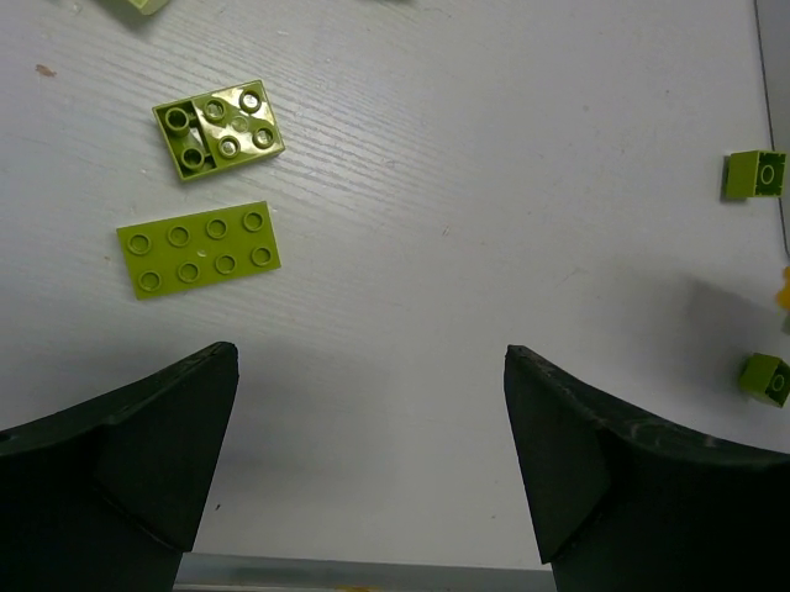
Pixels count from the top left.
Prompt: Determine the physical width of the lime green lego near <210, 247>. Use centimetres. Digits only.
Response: 3.1

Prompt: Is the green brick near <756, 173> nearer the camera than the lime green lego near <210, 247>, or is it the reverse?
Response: lime green lego

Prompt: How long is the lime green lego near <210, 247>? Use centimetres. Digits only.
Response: 6.2

